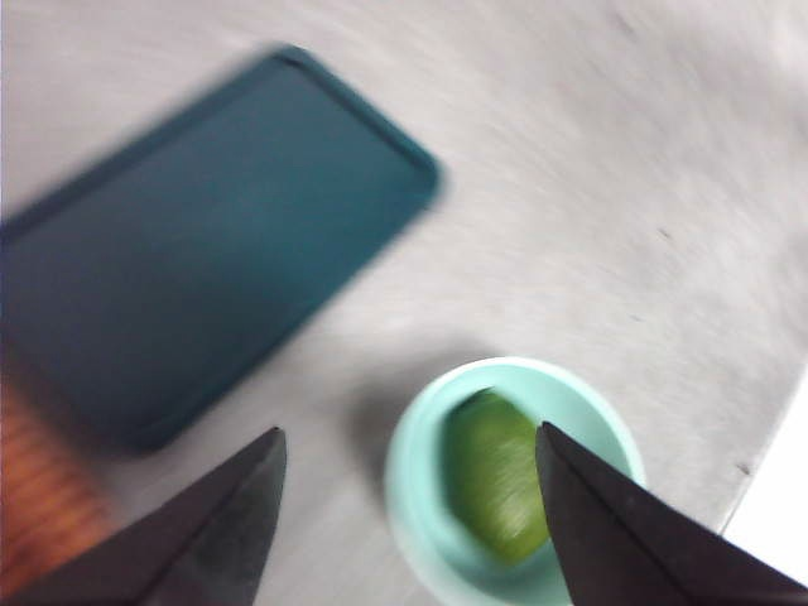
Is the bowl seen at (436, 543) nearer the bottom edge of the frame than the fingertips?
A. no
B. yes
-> B. yes
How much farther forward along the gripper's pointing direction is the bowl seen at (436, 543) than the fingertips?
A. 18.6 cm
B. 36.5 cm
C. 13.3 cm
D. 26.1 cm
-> C. 13.3 cm
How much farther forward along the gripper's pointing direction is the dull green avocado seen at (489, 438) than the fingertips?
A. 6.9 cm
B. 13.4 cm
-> B. 13.4 cm
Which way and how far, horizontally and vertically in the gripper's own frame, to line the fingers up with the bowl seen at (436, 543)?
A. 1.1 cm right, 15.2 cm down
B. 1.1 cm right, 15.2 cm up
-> A. 1.1 cm right, 15.2 cm down
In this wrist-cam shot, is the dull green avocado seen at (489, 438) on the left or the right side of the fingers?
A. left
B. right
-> B. right
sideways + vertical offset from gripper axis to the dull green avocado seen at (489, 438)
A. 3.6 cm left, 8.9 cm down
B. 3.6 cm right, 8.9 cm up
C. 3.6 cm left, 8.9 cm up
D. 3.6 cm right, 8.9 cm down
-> D. 3.6 cm right, 8.9 cm down
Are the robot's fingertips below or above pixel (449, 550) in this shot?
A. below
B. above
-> B. above
